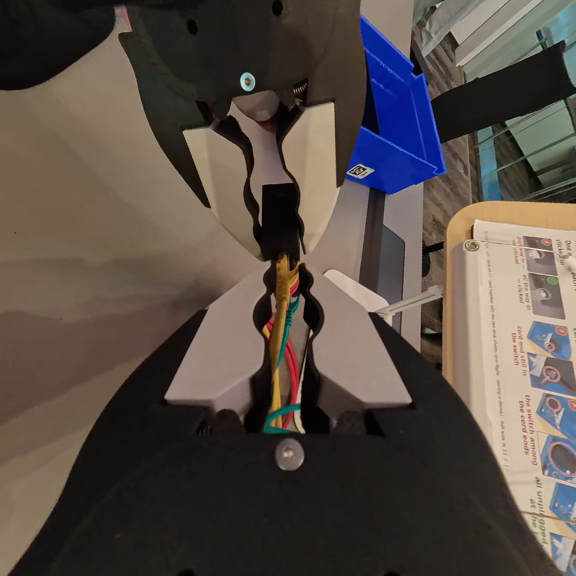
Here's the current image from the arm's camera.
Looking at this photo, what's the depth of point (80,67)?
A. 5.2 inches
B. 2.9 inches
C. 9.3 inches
C
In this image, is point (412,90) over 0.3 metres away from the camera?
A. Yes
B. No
A
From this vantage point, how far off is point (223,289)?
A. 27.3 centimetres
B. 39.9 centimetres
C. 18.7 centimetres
A
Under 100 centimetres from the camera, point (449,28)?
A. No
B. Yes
A
